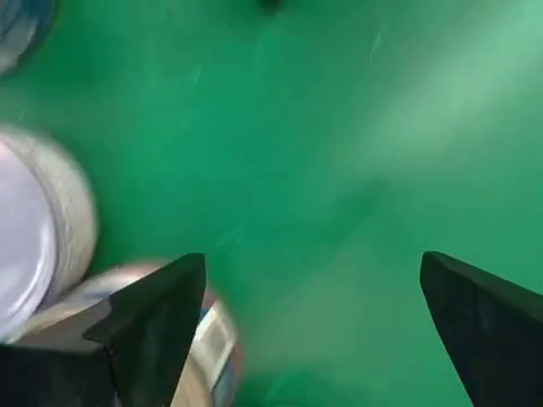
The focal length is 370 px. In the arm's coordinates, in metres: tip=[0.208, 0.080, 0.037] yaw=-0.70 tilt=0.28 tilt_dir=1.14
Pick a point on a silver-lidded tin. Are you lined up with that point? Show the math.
Silver-lidded tin: at (8, 231)
Going straight down, the gripper lands at: (317, 243)
Gap right in the image: about -0.109 m
Gap up in the image: about 0.010 m
Image right, in the arm's axes = (cos(yaw), sin(yaw)) = (cos(-0.70), sin(-0.70)) = (0.765, -0.644)
Image up, in the arm's axes = (-sin(yaw), cos(yaw)) = (0.644, 0.765)
Move = gap right * image right + gap up * image up = -0.109 * (0.765, -0.644) + 0.010 * (0.644, 0.765) = (-0.077, 0.078) m
Goal = tip + move = (0.208, 0.080) + (-0.077, 0.078) = (0.131, 0.158) m
Distance to move = sqrt((-0.077)^2 + 0.078^2) = 0.110 m
Lined up (within 0.02 m)? 0.110 >= 0.02, so no
